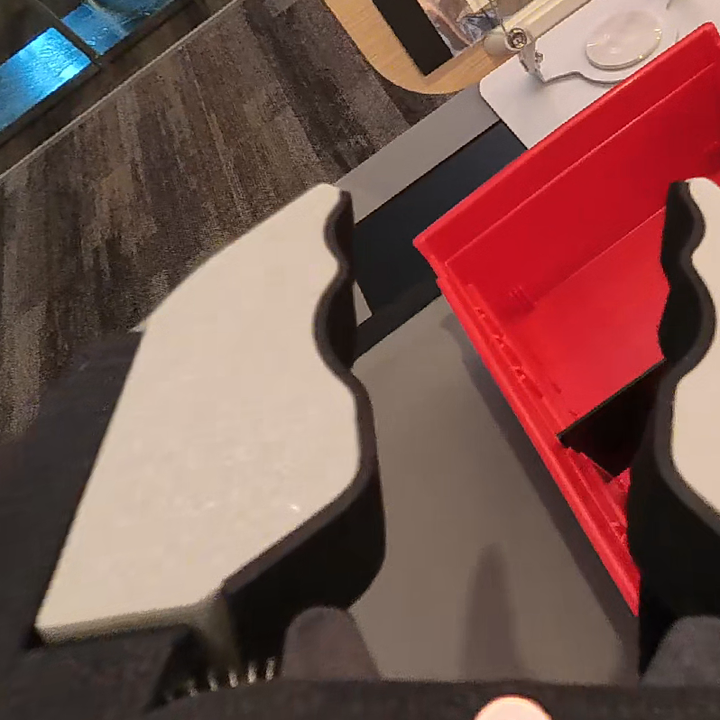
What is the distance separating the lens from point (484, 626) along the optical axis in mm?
406

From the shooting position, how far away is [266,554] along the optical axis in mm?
72

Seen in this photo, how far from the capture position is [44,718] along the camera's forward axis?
66mm

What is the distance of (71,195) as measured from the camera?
2.595 meters

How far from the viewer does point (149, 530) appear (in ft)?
0.251

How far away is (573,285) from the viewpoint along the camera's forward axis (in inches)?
18.00

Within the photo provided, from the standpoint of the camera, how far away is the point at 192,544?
0.075 meters

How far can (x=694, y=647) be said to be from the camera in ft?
0.192

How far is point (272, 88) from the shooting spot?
2225 mm
